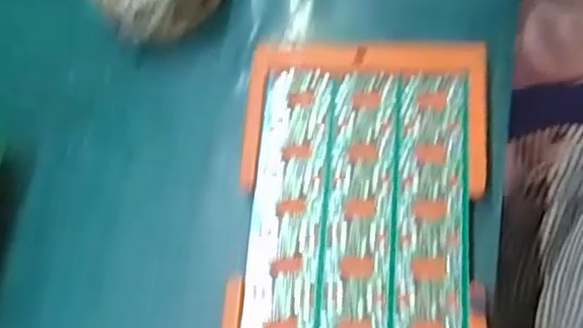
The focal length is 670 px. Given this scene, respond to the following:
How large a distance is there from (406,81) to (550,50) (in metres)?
0.501

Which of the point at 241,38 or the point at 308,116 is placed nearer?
the point at 308,116

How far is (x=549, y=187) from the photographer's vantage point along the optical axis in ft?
1.557

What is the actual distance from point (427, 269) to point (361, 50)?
140mm

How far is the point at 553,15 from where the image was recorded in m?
0.818

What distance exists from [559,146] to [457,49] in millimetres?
176

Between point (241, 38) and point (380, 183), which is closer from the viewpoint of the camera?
point (380, 183)

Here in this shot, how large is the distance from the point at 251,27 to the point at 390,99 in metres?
0.109

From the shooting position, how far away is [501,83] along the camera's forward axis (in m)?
0.394

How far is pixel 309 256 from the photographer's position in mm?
367

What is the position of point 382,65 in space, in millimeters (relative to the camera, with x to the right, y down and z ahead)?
(56, -59, 401)

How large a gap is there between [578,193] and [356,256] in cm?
19.2

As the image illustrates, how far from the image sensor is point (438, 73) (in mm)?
395

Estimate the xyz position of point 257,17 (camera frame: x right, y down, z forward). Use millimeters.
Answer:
(-19, -94, 444)

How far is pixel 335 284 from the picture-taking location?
1.179 ft

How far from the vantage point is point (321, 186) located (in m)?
0.381

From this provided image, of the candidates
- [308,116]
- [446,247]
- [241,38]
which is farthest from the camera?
[241,38]

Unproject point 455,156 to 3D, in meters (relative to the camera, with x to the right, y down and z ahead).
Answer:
(0.095, -0.004, 0.374)

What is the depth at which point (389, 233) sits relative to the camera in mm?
365

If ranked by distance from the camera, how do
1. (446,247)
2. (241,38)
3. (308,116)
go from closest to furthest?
(446,247)
(308,116)
(241,38)

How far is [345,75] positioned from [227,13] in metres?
0.101

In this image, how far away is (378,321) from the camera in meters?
0.349
